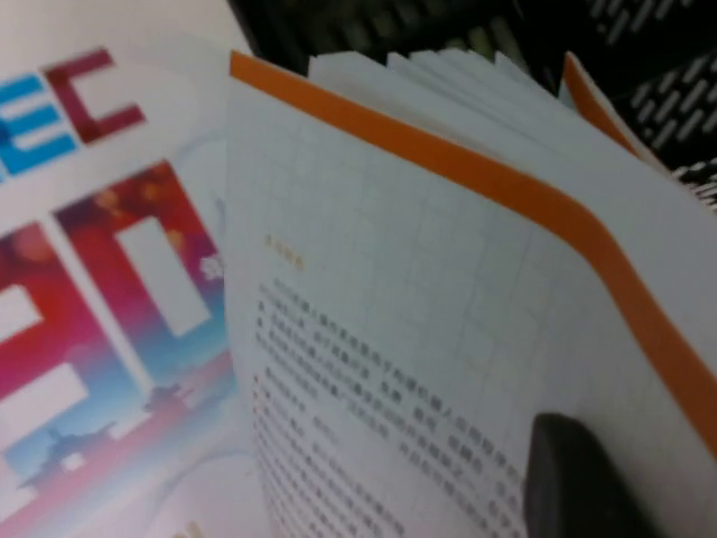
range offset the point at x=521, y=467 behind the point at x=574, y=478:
3.8 cm
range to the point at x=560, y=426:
10.6 cm
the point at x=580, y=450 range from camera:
9.7 cm
